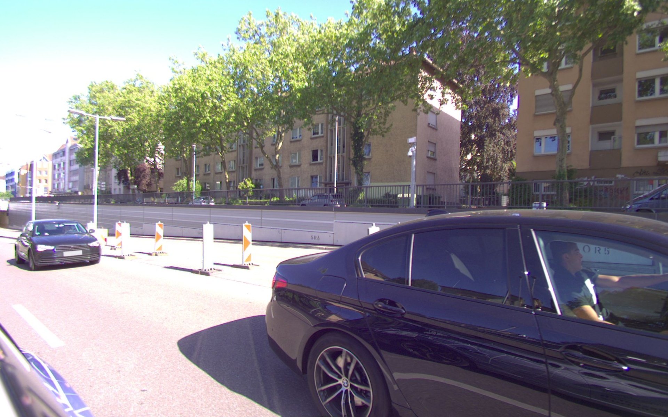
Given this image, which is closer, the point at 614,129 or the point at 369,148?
the point at 614,129

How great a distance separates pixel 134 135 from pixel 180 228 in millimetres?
21973

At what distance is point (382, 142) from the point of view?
3202 centimetres

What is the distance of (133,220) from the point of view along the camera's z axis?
34.9m

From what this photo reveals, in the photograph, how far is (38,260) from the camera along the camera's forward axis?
10.2m

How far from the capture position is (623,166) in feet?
68.0

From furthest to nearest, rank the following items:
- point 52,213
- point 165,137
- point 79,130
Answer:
1. point 52,213
2. point 79,130
3. point 165,137

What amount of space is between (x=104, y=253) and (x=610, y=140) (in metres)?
29.4

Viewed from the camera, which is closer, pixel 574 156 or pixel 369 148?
pixel 574 156

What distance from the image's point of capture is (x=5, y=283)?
27.2 ft

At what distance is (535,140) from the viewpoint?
24.0 meters

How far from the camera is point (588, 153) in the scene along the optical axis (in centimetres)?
2187

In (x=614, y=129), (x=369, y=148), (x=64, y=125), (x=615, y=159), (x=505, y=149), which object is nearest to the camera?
(x=615, y=159)

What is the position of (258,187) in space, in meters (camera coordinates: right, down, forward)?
(-8.53, -2.37, 42.03)

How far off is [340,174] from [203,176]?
2734cm

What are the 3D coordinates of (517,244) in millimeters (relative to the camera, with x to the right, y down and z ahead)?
(1006, 195, 1849)

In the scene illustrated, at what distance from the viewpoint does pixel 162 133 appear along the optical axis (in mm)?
38164

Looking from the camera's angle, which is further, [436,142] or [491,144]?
[491,144]

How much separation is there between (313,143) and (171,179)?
114 feet

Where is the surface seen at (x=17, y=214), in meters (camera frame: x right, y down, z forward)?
(-70.93, 1.59, 79.01)

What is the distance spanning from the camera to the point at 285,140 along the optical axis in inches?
1605

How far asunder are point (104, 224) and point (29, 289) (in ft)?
126

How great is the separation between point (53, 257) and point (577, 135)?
27.6 m
